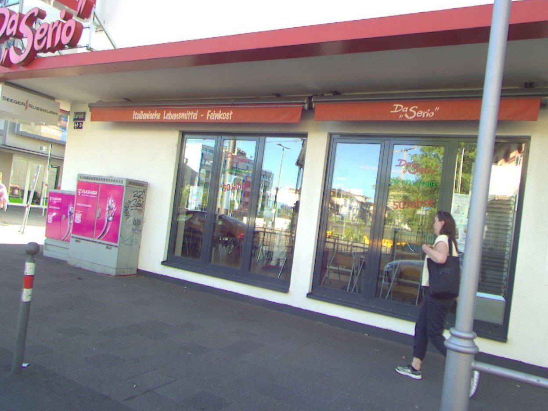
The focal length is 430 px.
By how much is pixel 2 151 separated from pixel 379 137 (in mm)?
24035

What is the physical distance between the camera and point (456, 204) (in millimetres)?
5569

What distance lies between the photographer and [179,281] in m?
7.70

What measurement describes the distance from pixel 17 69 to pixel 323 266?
6.35 metres

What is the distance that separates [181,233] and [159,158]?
4.68 ft

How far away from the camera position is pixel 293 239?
804 centimetres

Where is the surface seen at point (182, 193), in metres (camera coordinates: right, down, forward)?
(-1.66, -0.20, 7.97)

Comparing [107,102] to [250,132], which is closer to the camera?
[250,132]

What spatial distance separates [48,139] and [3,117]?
19.1 m

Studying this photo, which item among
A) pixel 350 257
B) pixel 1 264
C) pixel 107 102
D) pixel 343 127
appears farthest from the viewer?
pixel 107 102

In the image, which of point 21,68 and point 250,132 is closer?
point 250,132

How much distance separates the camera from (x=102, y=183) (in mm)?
8240

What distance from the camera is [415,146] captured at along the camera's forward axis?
5804 millimetres

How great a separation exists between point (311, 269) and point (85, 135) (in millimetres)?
6002

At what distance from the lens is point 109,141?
29.7ft

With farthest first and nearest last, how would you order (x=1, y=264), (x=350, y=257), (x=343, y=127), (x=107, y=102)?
(x=107, y=102)
(x=1, y=264)
(x=350, y=257)
(x=343, y=127)

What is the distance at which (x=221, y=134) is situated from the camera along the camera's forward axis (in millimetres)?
7594

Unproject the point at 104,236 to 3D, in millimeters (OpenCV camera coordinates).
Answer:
(-3115, 559, 8107)

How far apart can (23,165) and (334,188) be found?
95.3ft

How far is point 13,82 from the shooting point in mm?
8772

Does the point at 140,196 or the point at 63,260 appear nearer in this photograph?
the point at 140,196

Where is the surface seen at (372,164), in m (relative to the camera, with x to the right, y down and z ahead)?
(3.54, -1.41, 15.52)

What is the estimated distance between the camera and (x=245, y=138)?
7.31 metres
